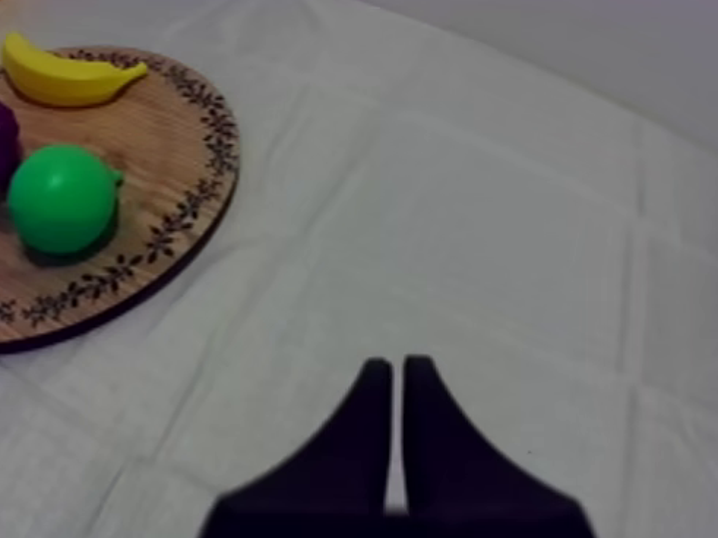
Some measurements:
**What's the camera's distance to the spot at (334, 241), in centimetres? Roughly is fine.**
Around 36cm.

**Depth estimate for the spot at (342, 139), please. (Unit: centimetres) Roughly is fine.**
Around 44cm.

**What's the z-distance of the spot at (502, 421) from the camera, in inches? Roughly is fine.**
Around 12in.

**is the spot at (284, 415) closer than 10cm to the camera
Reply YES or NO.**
NO.

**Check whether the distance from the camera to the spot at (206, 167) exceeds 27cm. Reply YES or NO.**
YES.

